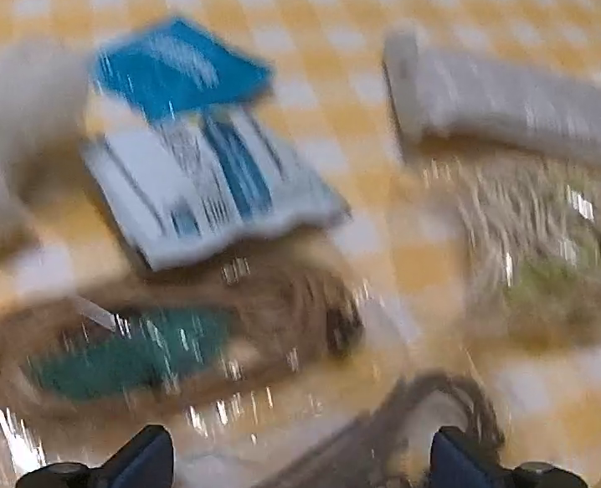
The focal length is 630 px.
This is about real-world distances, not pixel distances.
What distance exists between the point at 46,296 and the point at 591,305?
0.190 meters

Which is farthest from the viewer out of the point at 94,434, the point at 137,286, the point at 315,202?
the point at 315,202

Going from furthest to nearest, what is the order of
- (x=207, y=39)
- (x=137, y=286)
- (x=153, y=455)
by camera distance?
1. (x=207, y=39)
2. (x=137, y=286)
3. (x=153, y=455)

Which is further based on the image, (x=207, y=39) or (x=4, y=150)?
(x=207, y=39)

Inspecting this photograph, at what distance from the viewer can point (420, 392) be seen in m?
0.194

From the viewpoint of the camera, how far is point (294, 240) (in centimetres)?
23.2

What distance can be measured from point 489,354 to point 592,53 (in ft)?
0.759

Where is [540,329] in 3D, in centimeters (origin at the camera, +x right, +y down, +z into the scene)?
(9.2, 3.2, 22.6)

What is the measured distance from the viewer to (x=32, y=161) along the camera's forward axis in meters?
0.191

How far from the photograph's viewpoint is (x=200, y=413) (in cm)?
18.3

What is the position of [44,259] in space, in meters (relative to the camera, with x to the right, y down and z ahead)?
(-0.087, 0.004, 0.200)

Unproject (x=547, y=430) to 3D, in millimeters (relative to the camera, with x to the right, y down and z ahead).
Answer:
(89, 66, 205)

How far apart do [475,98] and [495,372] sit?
121 millimetres

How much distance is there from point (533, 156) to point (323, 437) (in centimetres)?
16.9

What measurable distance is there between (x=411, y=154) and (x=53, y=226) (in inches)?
5.99

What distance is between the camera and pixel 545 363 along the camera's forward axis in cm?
22.0

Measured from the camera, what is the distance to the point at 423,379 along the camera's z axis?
20.2 cm

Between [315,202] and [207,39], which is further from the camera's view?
[207,39]

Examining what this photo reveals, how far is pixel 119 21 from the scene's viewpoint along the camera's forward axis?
0.281 metres

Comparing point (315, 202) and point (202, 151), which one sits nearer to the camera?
point (202, 151)

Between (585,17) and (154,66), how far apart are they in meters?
0.285

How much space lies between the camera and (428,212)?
0.254 m

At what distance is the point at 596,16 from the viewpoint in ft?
1.214
